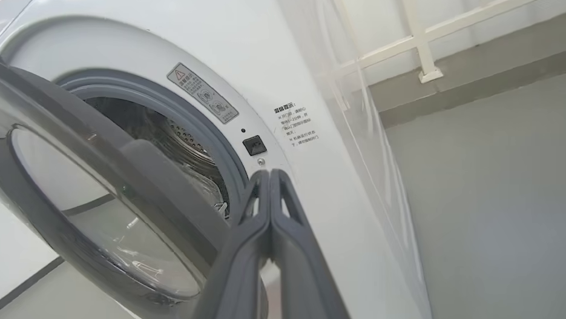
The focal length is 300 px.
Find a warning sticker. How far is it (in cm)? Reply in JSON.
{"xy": [181, 75], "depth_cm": 30.8}
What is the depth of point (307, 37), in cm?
28.1
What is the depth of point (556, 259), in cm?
47.4
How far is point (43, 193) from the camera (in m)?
0.445
